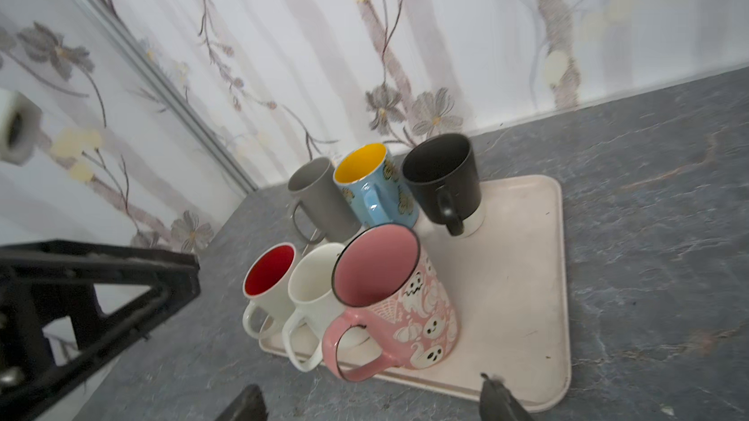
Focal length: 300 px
Q1. Would you disagree or agree with calling it a mistake to say the black mug located at column 453, row 207 is left of the gripper from the camera's view?
A1. agree

Q2. Cropping in from just one edge, from which edge, bottom or top, would the black mug located at column 453, row 207 survive longer than the pink cartoon mug located at column 390, row 302?
A2. bottom

Q3. Which is nearer to bumping into the bottom border of the picture: the black mug located at column 453, row 207 or the pink cartoon mug located at column 390, row 302?
A3. the pink cartoon mug

